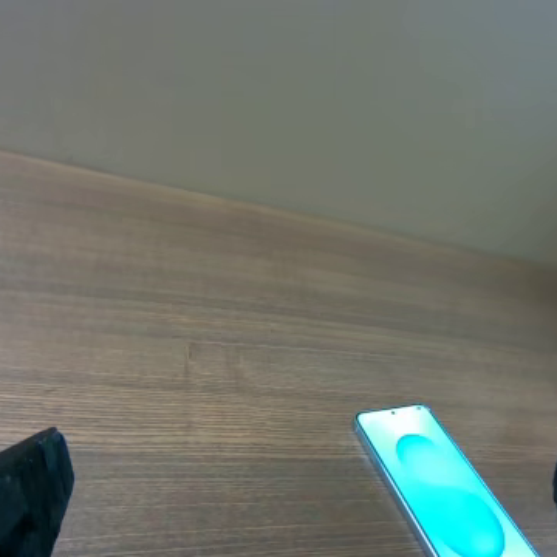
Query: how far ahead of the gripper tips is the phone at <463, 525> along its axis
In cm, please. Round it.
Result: 14 cm.
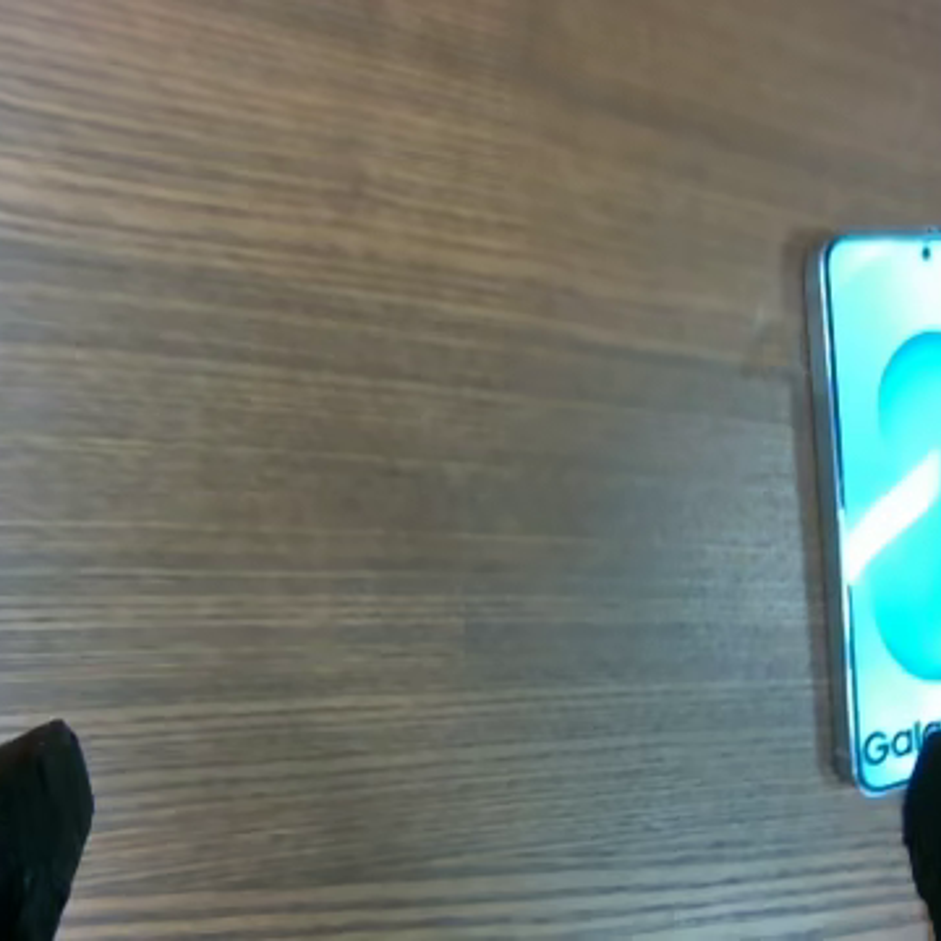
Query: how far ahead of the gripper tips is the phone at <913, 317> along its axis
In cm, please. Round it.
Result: 15 cm.
